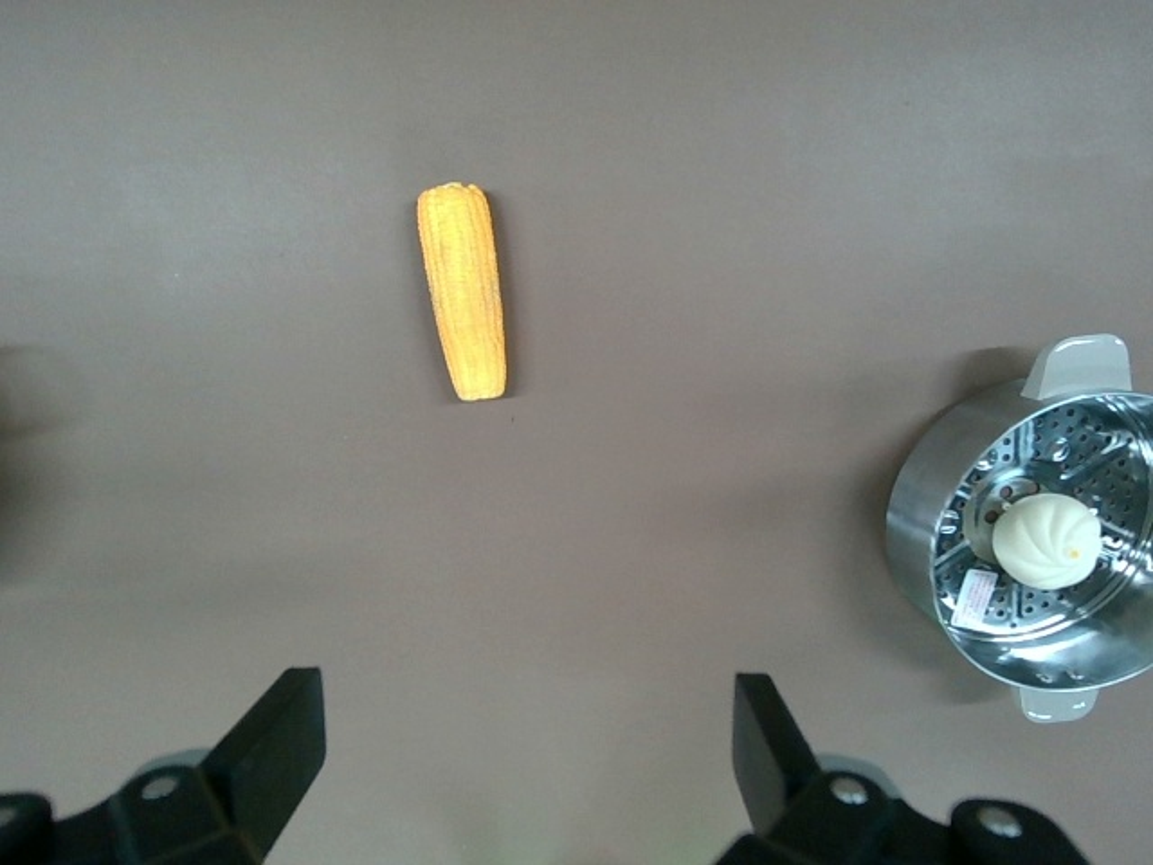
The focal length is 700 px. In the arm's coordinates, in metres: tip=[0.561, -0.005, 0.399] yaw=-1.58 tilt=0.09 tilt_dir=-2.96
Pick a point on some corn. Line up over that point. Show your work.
Corn: at (454, 220)
Spot straight below the gripper: (553, 408)
Error right in the picture ≈ -0.065 m
Error up in the picture ≈ 0.140 m
Picture right, in the arm's axes = (cos(yaw), sin(yaw)) = (cos(-1.58), sin(-1.58)) = (-0.009, -1.000)
Picture up, in the arm's axes = (-sin(yaw), cos(yaw)) = (1.000, -0.009)
Move = error right × picture right + error up × picture up = -0.065 × (-0.009, -1.000) + 0.140 × (1.000, -0.009) = (0.141, 0.064) m
Target = tip + move = (0.561, -0.005) + (0.141, 0.064) = (0.702, 0.059) m
Distance to move = √(0.141² + 0.064²) = 0.155 m
Lined up to begin with (within 0.02 m)? 0.155 ≥ 0.02, so no
